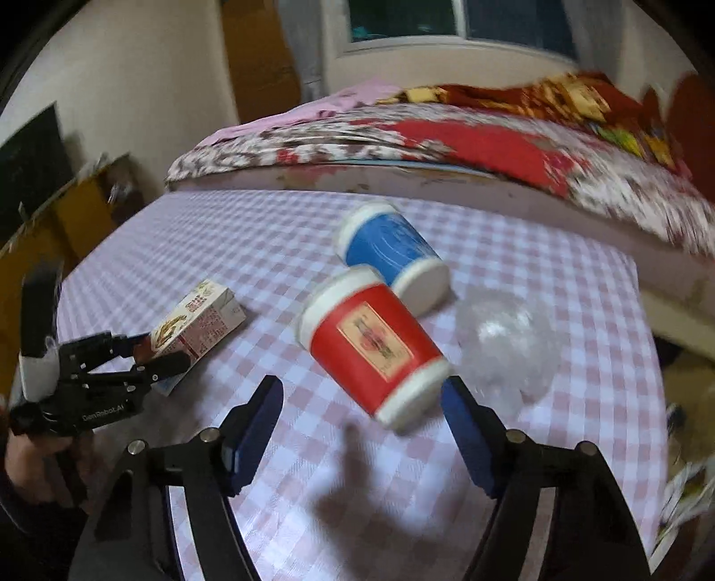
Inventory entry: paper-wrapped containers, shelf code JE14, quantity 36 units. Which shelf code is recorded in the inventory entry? Shelf code JE14
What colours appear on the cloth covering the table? The cloth is pale purple and white.
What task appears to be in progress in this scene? Grippers appear to be handling small items on a table, with the one on the left at a small box.
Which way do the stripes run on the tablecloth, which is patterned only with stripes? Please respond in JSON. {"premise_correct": false, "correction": "The tablecloth has a checked pattern rather than only stripes."}
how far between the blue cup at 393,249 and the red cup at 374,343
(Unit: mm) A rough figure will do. 85 millimeters.
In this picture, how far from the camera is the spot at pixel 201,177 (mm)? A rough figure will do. 622 millimeters.
